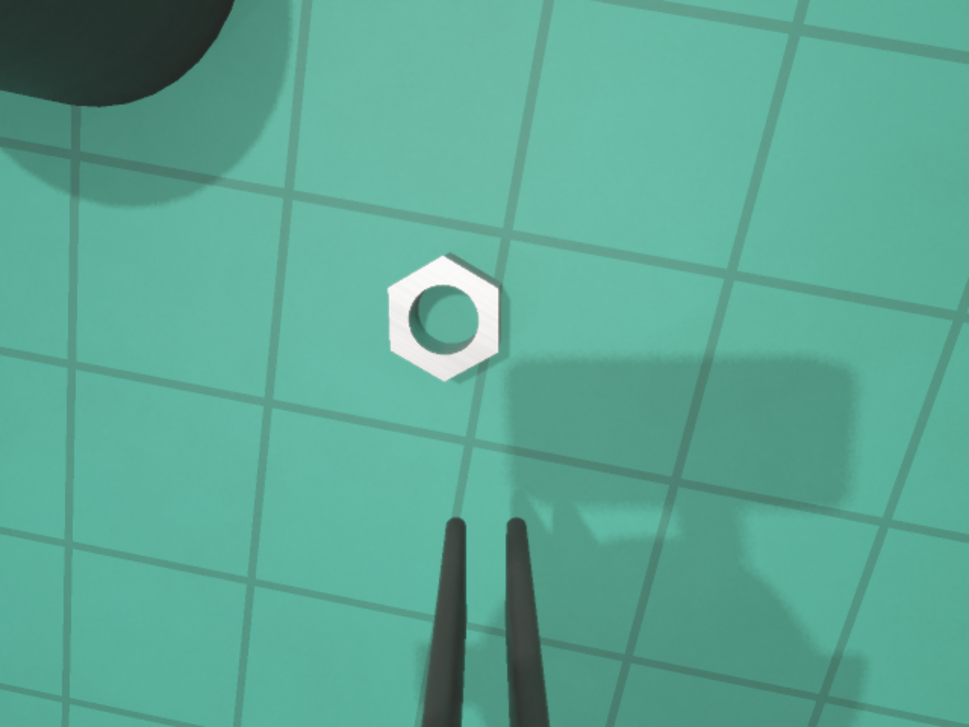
1. For alignment with the spot at (x=797, y=586), is a left correction of the hand required? Return a boolean.
false
2. Tell me whether the hand should shift up or down, as the wrist camera sees it, to point at the nut.
up
3. In the image from the wrist camera, what shift lines the gripper up on the spot at (x=663, y=100)? (Unit: millimeters)
right 41 mm, up 87 mm
4. How far do I shift left or right to line up with the nut? (Unit: millimeters)
left 15 mm
5. Which way and how far, horizontally and vertically, to line the fingers up with the spot at (x=806, y=645)? (Unit: millimeters)
right 88 mm, down 55 mm
6. How much farther forward along the gripper's axis is the nut than the fingertips? (Unit: millimeters)
50 mm
7. How far does the arm still need to advance before the fingertips are even with the spot at (x=797, y=586)? (Unit: millimeters)
51 mm
